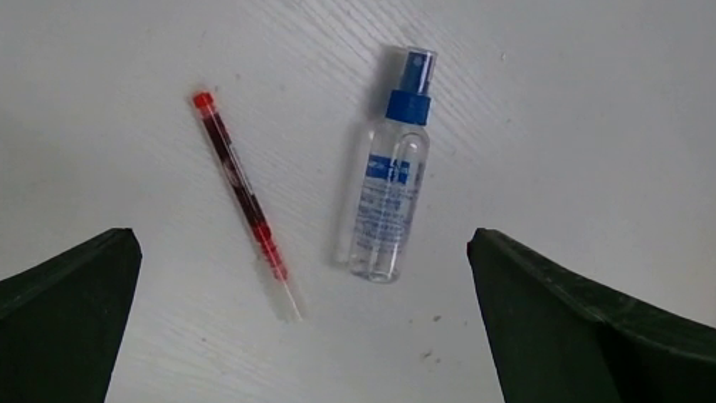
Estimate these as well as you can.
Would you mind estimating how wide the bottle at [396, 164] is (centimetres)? 3 centimetres
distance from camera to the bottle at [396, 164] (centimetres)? 30 centimetres
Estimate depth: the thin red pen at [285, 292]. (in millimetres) 324 millimetres
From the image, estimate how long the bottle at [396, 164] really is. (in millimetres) 129 millimetres
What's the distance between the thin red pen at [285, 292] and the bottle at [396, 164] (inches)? 4 inches
